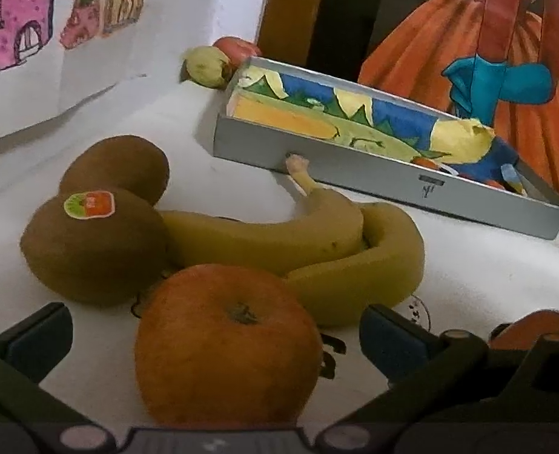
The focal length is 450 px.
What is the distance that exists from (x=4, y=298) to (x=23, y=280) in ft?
0.052

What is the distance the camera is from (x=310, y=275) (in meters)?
0.216

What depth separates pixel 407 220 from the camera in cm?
29.3

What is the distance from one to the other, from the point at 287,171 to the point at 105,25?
0.606 ft

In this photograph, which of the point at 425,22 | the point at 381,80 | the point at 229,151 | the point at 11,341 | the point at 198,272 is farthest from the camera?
the point at 381,80

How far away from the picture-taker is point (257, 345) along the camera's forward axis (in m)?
0.130

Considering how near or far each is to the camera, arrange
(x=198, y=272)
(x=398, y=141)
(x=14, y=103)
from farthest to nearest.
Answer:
(x=398, y=141) > (x=14, y=103) > (x=198, y=272)

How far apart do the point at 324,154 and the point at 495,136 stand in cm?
34.0

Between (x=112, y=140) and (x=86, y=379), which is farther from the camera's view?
(x=112, y=140)

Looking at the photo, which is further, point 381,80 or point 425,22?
point 381,80

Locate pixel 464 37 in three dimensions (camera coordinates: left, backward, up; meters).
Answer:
(-0.372, -0.766, 0.357)

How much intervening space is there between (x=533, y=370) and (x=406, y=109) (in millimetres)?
549

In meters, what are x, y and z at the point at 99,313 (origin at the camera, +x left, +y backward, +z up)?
(0.079, -0.185, -0.040)

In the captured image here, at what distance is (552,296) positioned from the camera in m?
0.318

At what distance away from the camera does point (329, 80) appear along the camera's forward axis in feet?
1.858

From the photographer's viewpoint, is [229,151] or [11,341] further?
[229,151]

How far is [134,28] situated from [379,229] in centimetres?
26.6

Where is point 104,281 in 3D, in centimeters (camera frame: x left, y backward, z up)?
(7.0, -17.1, -2.3)

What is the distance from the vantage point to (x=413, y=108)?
1.906 ft

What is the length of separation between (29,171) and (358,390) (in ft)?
0.780

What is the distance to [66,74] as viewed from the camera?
260 millimetres

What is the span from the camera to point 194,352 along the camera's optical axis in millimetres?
126

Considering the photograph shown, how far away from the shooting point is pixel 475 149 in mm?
562
